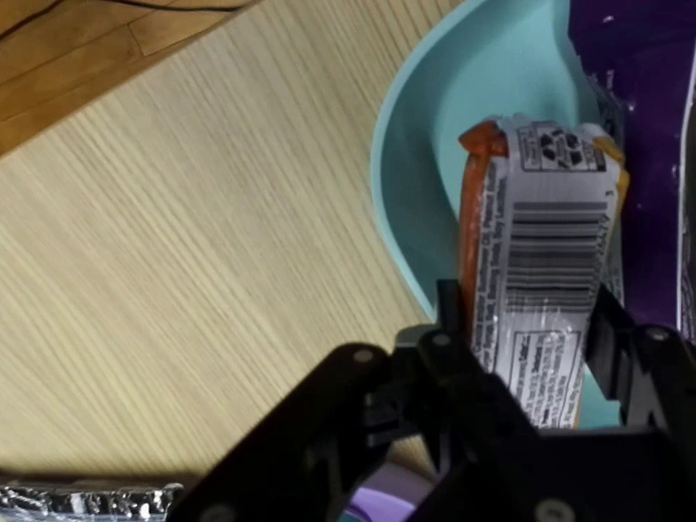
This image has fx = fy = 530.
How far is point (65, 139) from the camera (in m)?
0.221
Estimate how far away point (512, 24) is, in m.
0.175
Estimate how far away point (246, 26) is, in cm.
19.0
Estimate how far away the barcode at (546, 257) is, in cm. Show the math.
Actual size ≈ 2.4 cm
Edges: (508, 257), (601, 257)
Apparent size = 601 - 508 = 93 px
Distance = focal length × actual size / apparent size = 530 × 2.4 / 93 = 13.7 cm
